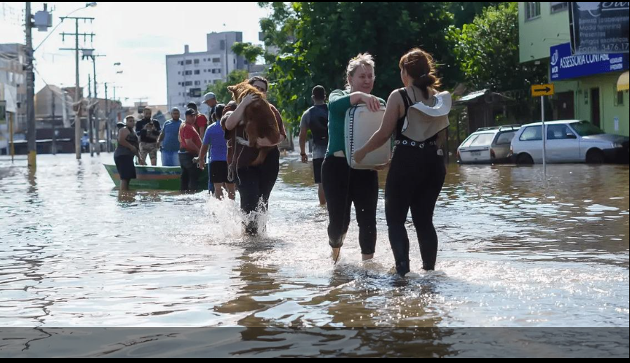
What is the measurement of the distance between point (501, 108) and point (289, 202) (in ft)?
98.8

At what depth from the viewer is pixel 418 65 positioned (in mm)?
7094

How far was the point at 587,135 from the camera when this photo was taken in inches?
1144

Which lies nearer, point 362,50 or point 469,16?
point 362,50

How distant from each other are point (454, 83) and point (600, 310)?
35891 mm

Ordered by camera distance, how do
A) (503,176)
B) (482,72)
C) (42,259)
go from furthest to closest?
(482,72), (503,176), (42,259)

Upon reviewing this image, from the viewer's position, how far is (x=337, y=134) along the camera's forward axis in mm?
7719

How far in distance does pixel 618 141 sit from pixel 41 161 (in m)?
36.9

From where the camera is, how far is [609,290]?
6.56 m

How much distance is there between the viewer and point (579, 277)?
281 inches

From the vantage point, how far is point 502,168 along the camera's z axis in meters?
27.8

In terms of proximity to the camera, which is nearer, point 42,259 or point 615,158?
point 42,259

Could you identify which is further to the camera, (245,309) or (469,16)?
(469,16)

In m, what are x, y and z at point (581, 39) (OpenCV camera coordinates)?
(8.59, -4.56, 33.44)

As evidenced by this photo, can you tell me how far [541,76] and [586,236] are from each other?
111ft

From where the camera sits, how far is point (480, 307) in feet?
19.7

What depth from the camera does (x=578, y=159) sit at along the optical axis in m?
28.7

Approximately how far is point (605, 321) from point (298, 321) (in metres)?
1.66

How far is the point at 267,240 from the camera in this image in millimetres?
10242

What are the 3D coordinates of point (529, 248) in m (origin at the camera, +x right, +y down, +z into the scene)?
(1.89, 0.59, 9.17)

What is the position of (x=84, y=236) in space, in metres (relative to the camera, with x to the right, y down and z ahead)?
(-2.50, 0.60, 11.27)

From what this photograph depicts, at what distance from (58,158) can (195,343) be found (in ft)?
206

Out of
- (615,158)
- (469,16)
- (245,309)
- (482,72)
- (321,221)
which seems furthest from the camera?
(469,16)
